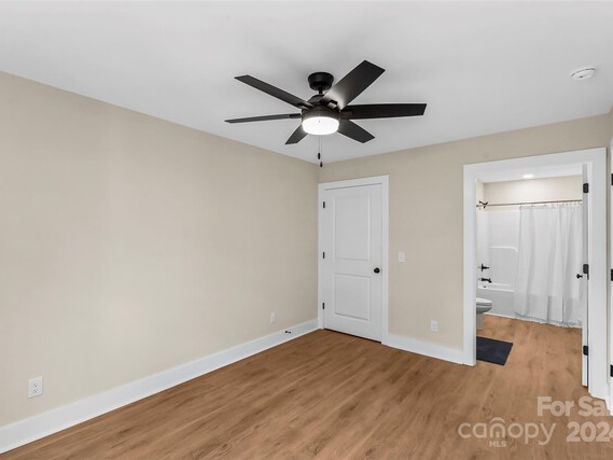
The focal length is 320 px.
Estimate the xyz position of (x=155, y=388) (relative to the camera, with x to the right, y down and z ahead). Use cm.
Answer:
(-132, 139, 280)

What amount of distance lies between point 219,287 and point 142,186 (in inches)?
49.1

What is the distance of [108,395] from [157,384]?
401 millimetres

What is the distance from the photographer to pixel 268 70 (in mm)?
2004

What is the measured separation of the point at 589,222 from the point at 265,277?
3186 millimetres

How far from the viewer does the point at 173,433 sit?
2229 millimetres

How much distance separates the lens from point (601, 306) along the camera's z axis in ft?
8.79

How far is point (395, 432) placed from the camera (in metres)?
2.25

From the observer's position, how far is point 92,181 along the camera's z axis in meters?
2.43

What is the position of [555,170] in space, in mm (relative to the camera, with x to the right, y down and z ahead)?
(3571, -852, 4636)

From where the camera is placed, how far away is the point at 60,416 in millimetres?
2253

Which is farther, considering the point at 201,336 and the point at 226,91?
the point at 201,336

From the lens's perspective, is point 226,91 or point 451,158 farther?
point 451,158

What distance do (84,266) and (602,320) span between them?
414 cm

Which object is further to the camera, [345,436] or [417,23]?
[345,436]

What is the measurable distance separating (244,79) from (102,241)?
5.76 ft

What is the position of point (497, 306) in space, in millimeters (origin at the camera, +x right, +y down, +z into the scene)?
(3179, 1274, 5380)

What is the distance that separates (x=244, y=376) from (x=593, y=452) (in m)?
2.64

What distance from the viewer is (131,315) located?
2660mm

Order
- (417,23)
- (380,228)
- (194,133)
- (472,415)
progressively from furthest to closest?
(380,228) → (194,133) → (472,415) → (417,23)

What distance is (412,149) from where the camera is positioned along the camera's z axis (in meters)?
3.80

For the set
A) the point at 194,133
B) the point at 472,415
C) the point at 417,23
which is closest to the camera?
the point at 417,23

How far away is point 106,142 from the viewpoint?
2.51 metres
